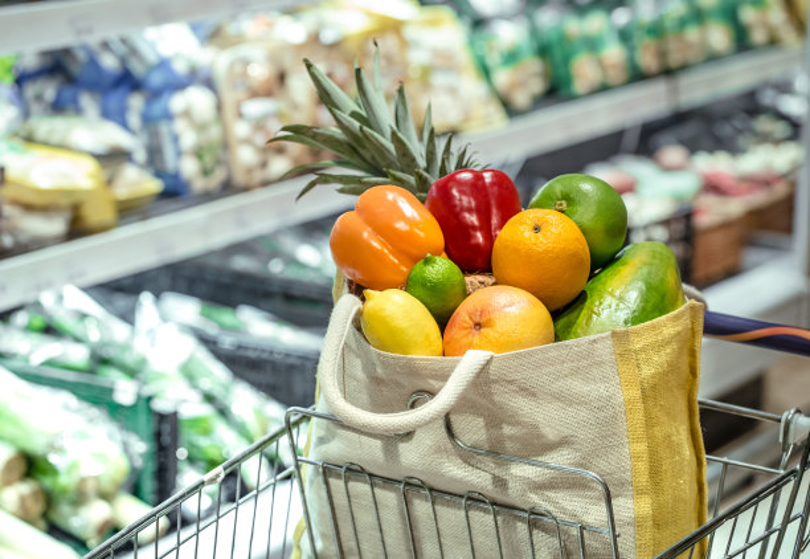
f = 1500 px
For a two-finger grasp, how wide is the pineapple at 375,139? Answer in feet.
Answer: 0.6 feet.
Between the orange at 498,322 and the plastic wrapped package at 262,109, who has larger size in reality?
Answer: The plastic wrapped package.
